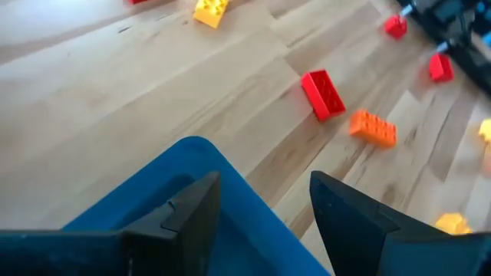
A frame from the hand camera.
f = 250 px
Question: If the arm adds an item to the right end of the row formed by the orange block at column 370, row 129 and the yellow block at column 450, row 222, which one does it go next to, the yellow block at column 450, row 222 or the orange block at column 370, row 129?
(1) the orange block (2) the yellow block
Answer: 2

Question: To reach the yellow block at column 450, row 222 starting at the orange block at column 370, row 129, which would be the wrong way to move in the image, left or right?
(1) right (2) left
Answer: 2

